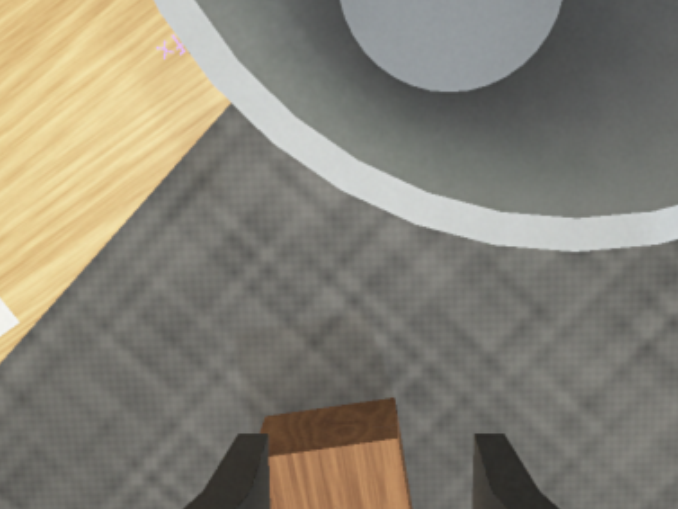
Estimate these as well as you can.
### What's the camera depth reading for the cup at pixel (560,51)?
Approx. 14.7 centimeters.

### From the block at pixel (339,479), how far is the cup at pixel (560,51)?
Approx. 10.7 centimeters.

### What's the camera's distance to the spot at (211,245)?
Approx. 18.0 centimeters.

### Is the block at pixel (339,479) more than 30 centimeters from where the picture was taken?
No.

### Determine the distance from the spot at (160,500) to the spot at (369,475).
Approx. 6.3 centimeters.

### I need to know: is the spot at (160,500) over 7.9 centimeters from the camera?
Yes.

